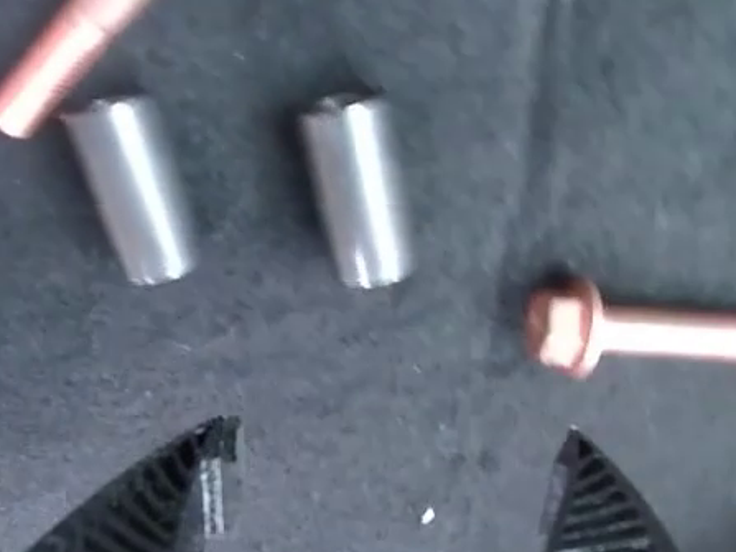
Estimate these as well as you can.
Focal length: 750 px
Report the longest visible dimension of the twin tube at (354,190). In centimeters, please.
Looks like 4.2 cm.
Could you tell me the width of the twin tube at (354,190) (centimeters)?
I'd put it at 1.9 cm.
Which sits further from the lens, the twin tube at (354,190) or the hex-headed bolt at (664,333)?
I'd go with the hex-headed bolt.
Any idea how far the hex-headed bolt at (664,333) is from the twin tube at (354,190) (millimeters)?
I'd say 87 mm.
